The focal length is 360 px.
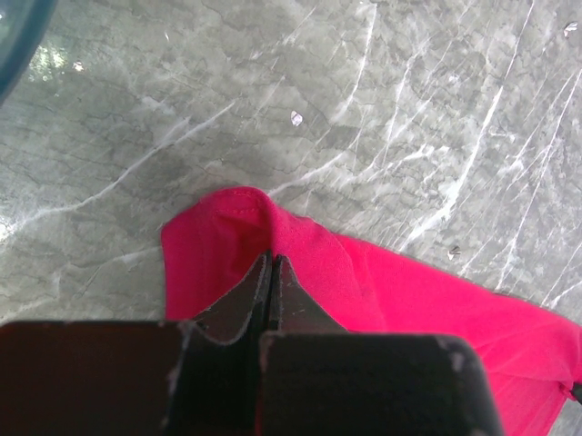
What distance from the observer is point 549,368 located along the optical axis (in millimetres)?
423

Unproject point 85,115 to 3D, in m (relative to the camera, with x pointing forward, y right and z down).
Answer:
(0.134, -0.078, -0.040)

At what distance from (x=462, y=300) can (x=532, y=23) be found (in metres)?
0.213

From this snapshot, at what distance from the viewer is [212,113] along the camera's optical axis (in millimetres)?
158

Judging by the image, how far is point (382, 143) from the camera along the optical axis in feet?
0.695

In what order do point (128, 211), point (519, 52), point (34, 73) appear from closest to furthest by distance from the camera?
point (34, 73) < point (128, 211) < point (519, 52)

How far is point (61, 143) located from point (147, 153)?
3.1 centimetres

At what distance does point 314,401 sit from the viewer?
1.17 inches

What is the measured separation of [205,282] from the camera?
0.172 meters

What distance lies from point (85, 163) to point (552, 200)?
38.8cm

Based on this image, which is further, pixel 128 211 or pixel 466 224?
pixel 466 224

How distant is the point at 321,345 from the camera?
33 millimetres

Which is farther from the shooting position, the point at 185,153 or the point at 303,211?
the point at 303,211

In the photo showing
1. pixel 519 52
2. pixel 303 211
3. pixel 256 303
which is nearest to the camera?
pixel 256 303

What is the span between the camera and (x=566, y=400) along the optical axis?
526 mm

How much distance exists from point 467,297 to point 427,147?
0.461ft

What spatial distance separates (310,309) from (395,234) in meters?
0.165

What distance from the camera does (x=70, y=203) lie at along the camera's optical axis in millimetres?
140

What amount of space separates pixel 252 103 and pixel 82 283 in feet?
0.358

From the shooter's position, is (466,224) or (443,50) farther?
(466,224)

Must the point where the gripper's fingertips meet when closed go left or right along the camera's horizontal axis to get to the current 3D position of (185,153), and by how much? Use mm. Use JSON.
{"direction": "left", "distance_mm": 40}

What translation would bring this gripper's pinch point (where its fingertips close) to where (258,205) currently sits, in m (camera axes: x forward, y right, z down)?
(0.025, -0.009, -0.025)

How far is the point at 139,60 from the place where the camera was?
13.8cm

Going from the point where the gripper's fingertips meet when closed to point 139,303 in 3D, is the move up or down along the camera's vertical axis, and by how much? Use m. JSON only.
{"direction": "down", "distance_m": 0.021}

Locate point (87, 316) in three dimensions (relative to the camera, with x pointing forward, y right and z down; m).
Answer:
(0.155, -0.089, 0.042)

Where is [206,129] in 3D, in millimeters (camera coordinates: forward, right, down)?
(159, -37, -41)

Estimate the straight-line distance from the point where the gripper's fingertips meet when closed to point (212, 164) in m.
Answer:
0.055
